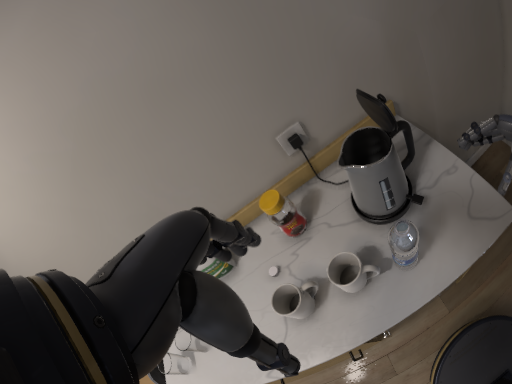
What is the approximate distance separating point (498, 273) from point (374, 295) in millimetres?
1105

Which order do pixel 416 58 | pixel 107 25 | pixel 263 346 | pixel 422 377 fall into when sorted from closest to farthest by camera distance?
pixel 263 346, pixel 107 25, pixel 416 58, pixel 422 377

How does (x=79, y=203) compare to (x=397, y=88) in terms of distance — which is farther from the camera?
(x=397, y=88)

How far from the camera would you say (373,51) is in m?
0.56

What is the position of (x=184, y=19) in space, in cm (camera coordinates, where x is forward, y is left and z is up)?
(41.5, 16.0, 38.6)

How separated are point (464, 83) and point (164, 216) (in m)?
1.41

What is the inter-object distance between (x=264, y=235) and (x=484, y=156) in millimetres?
1650

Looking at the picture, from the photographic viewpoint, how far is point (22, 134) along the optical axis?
1.393 feet

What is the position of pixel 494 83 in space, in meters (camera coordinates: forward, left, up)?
(0.752, -1.368, 0.623)

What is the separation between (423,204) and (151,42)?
30.60 inches

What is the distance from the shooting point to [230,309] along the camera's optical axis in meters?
0.09

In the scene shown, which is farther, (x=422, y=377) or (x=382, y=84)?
(x=422, y=377)

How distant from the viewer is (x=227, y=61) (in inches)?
19.98

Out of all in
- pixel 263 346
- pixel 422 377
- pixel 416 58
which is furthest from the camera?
pixel 422 377

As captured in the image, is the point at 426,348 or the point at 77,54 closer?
the point at 77,54

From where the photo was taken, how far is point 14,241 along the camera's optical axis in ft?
2.00

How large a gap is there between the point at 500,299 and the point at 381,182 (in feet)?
3.96

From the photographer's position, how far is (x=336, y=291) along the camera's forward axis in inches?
21.18

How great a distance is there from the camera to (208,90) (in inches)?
21.35

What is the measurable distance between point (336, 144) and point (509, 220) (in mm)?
574

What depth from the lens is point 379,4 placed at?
46.6cm

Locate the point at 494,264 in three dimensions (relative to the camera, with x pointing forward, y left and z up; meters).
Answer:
(0.790, -1.327, -0.404)

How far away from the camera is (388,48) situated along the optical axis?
1.850ft
